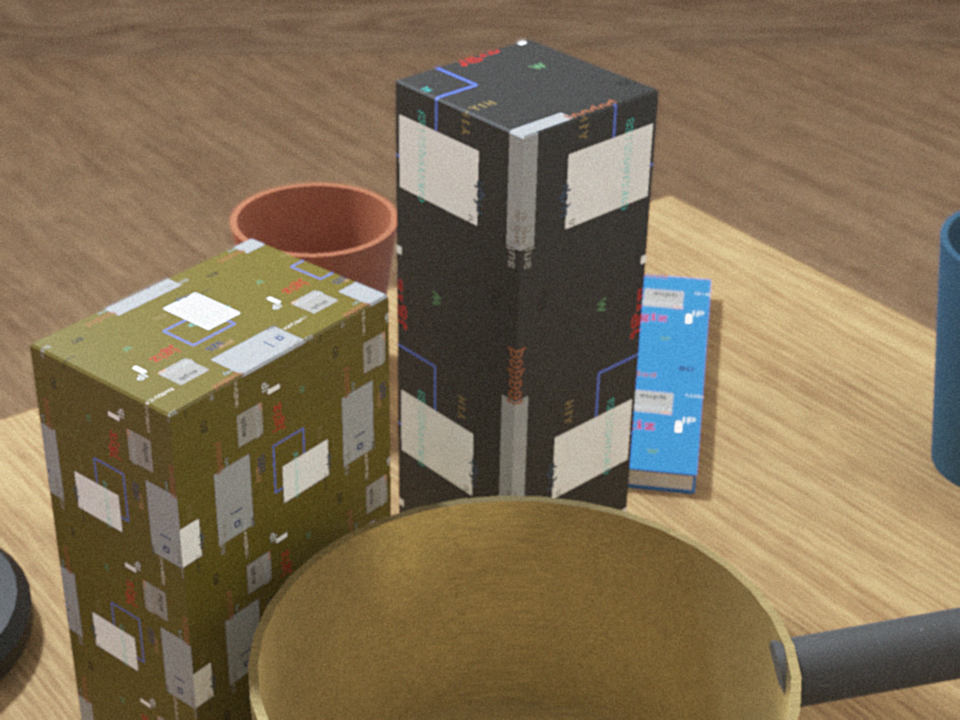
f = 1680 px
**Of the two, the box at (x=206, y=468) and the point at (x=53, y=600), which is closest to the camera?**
the box at (x=206, y=468)

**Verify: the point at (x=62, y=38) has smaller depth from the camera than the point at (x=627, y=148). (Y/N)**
N

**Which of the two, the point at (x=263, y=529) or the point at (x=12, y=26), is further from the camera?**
the point at (x=12, y=26)

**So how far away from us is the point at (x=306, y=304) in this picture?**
0.562 metres

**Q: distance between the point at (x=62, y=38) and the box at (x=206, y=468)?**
3.421 metres

